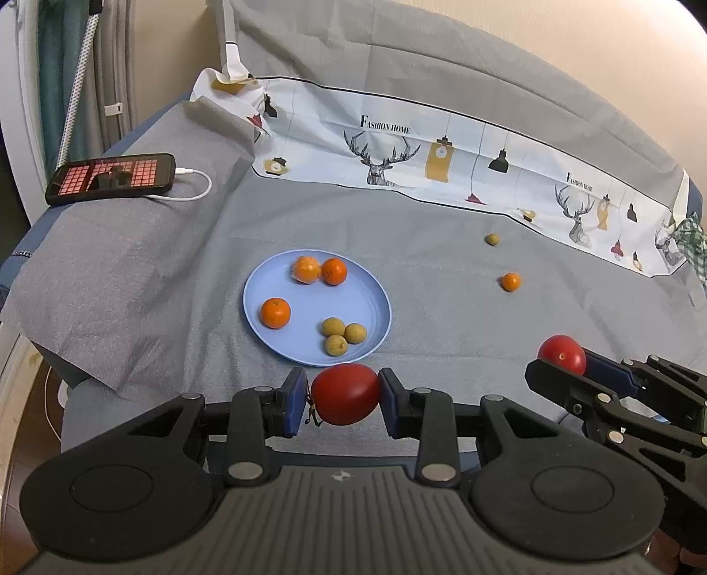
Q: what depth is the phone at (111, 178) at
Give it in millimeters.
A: The camera is 281 millimeters from the phone at (111, 178).
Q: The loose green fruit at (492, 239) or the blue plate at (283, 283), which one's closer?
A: The blue plate, it seems.
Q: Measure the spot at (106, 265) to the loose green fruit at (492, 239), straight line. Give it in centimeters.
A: roughly 67.4 centimeters
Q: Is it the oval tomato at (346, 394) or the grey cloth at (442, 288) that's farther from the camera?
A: The more distant is the grey cloth.
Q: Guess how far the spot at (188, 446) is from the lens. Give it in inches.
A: 2.7 inches.
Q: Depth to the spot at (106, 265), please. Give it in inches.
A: 9.4 inches, roughly.
